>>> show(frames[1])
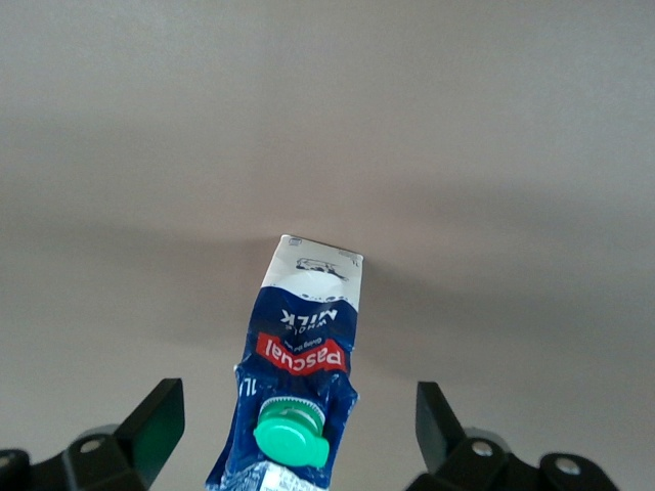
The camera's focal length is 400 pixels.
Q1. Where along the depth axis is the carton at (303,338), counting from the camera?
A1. 22.1 cm

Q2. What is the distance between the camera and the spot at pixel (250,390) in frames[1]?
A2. 18.3 cm

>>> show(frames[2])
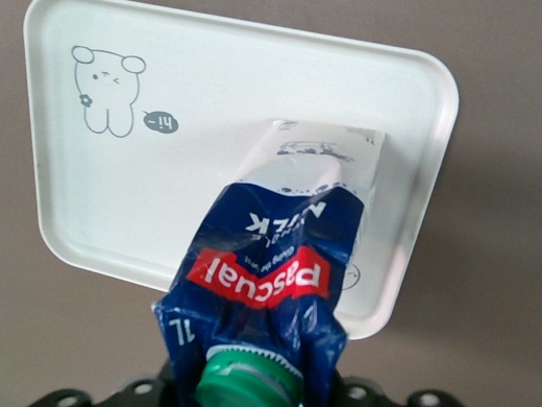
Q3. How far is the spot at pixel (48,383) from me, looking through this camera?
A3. 44.5 cm

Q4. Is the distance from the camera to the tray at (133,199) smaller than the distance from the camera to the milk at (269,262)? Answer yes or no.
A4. no

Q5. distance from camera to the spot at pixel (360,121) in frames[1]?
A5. 31.6 cm

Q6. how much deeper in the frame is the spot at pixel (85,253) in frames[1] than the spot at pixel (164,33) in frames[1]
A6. 6.9 cm

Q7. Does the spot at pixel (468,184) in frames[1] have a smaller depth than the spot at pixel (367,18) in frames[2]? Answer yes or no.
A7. no

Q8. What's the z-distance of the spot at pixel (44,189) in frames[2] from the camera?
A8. 34.9 cm

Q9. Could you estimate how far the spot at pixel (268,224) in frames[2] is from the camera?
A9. 15.3 cm

